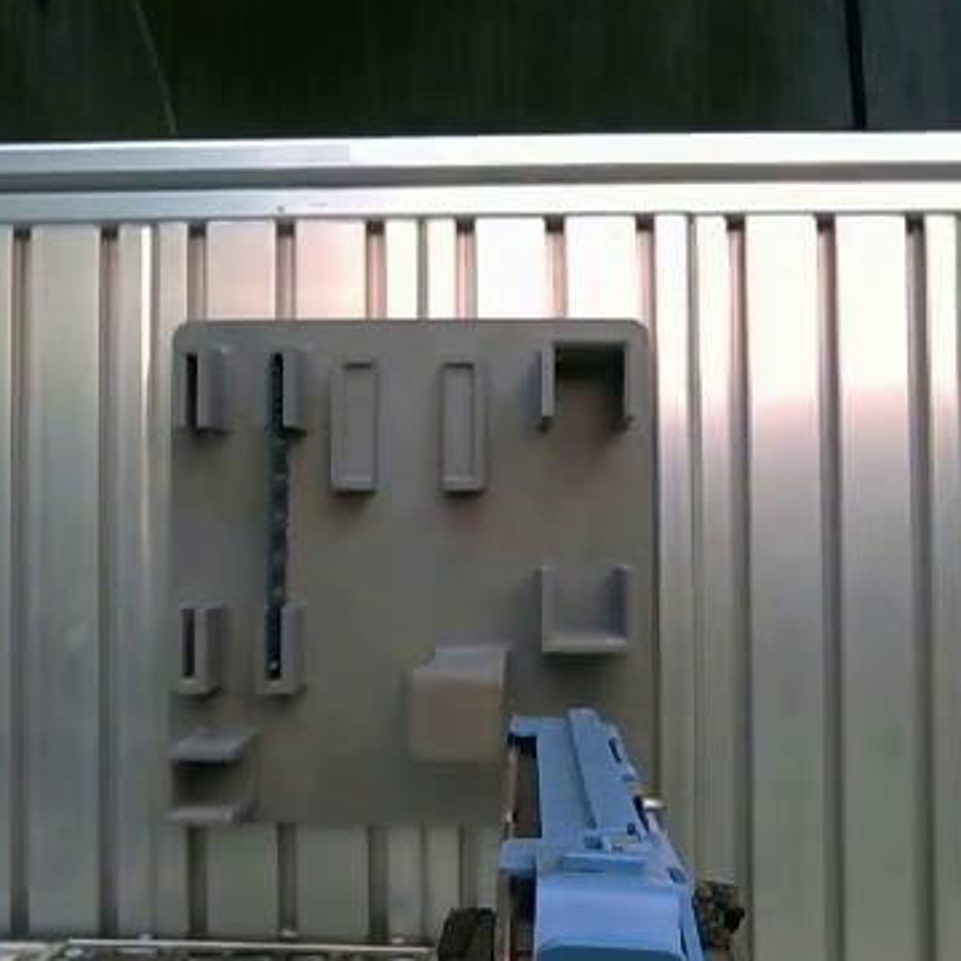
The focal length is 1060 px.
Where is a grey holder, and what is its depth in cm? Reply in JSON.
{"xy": [423, 495], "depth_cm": 45.1}
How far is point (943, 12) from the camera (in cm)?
128.3
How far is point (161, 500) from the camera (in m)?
0.462
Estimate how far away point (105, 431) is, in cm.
46.5
